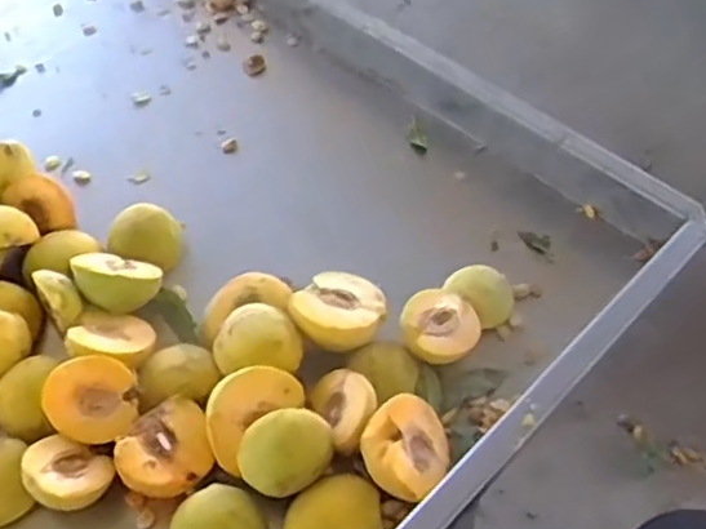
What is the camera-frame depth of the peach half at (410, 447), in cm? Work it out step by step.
Edges: (408, 393), (408, 502)
Physical span parallel to the image plane ≈ 7.3 cm
Span in the image = 502 − 393 = 109 px
Focal length ≈ 820 px
Distance = focal length × physical span ÷ span in the image = 820 × 7.3 ÷ 109 = 54.9 cm
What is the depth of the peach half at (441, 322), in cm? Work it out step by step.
Edges: (399, 325), (481, 325)
Physical span parallel to the image plane ≈ 6.2 cm
Span in the image = 481 − 399 = 82 px
Distance = focal length × physical span ÷ span in the image = 820 × 6.2 ÷ 82 = 62.0 cm
